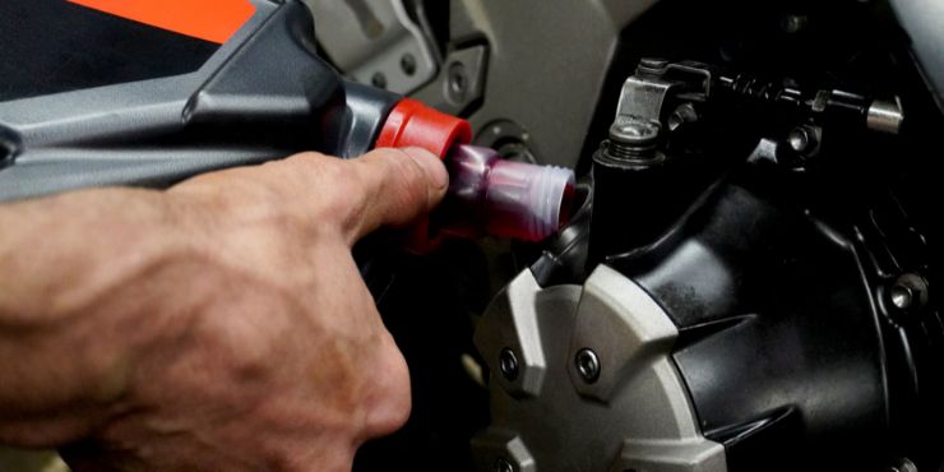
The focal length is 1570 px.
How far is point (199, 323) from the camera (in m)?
0.425
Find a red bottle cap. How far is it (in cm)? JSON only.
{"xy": [426, 138], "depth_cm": 52.6}
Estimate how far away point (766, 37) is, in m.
0.569
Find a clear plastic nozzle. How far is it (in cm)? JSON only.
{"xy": [505, 195], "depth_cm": 53.4}
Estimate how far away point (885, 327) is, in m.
0.511
